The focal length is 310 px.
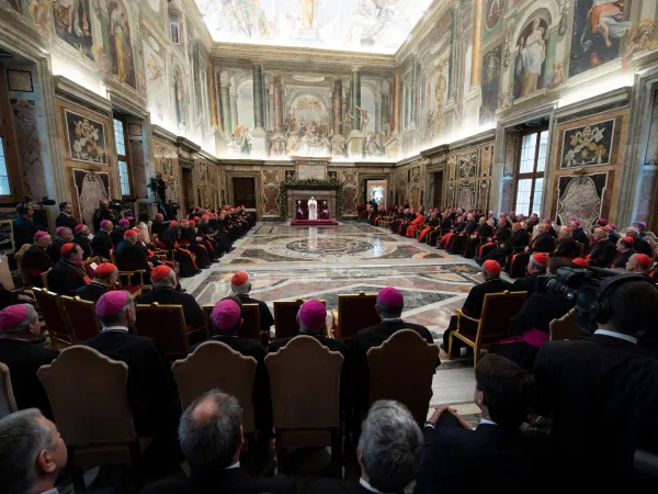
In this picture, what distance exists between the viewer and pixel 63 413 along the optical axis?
73.5 inches

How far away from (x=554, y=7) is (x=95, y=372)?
11.7 m

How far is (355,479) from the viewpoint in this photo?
196 centimetres

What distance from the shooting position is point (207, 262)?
8.10 m

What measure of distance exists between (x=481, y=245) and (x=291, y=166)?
1464 cm

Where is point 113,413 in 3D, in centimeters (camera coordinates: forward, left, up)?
(187, 125, -97)

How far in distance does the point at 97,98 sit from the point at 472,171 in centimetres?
1176

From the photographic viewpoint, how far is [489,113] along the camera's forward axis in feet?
35.4

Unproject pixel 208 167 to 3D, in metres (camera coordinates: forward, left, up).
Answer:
(17.16, 6.48, 4.33)

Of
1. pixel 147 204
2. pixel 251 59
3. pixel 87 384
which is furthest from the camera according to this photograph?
pixel 251 59

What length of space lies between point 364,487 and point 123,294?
1990 millimetres

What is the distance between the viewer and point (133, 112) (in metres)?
9.32

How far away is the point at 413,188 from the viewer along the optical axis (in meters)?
17.5

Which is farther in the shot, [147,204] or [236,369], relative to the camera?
[147,204]

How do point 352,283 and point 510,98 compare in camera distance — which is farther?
point 510,98

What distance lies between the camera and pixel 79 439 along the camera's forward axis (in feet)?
6.21

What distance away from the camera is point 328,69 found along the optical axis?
19.9m

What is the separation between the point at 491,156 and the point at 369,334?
10.7m

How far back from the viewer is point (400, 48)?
61.4 feet

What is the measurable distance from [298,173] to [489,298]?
1851 cm

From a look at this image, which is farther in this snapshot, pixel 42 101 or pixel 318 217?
pixel 318 217

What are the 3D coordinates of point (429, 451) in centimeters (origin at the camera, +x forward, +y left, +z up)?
(133, -44, -89)

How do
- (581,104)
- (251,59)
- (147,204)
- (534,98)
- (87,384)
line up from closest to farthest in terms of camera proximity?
(87,384), (581,104), (534,98), (147,204), (251,59)
